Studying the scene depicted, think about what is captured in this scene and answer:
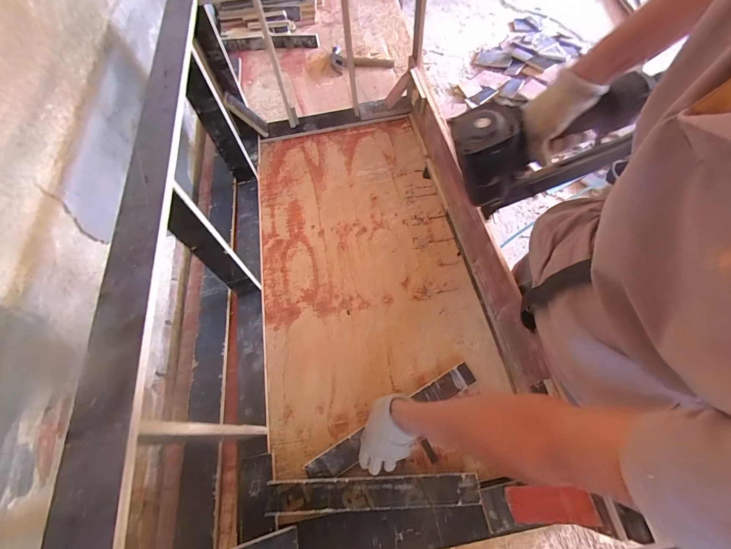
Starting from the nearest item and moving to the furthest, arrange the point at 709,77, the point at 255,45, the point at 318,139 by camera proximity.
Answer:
the point at 709,77
the point at 318,139
the point at 255,45

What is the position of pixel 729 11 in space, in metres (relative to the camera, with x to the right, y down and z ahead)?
(0.222, -0.161, 0.200)

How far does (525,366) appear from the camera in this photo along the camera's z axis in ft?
2.06

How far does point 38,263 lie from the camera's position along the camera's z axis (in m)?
0.48

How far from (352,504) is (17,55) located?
89.6cm

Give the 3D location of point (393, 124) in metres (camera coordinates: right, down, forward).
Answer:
(0.092, -0.497, 1.083)

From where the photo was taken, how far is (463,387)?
0.67 m

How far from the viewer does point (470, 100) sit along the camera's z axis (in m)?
2.18

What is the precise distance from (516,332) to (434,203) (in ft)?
1.41

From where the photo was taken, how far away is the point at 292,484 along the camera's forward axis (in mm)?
581

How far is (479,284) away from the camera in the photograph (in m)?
0.78

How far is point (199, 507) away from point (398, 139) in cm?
105.3

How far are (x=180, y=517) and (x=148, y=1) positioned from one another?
1.40 m

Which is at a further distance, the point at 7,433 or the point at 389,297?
the point at 389,297

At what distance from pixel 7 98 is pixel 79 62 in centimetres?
22.6

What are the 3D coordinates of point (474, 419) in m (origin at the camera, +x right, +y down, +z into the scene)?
(0.125, 0.167, 0.376)

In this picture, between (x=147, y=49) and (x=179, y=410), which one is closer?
(x=179, y=410)

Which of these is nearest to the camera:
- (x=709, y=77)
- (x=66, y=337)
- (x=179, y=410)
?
(x=709, y=77)

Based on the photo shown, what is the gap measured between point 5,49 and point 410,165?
33.16 inches

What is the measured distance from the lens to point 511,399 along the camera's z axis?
363 millimetres

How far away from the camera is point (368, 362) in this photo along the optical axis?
2.366 ft

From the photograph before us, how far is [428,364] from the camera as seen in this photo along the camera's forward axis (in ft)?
2.33
